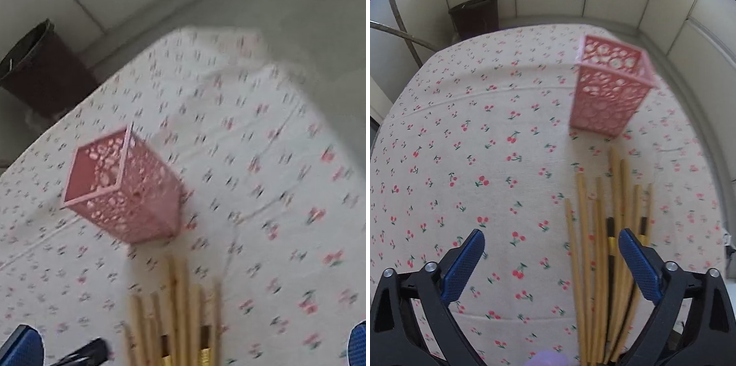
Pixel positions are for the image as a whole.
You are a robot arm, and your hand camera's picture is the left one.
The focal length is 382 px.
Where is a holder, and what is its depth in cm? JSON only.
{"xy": [123, 192], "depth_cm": 32.3}
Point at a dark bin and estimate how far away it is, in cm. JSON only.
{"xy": [46, 68], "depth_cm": 96.8}
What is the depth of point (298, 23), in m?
0.863
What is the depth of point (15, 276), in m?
0.512
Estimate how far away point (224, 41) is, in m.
0.549
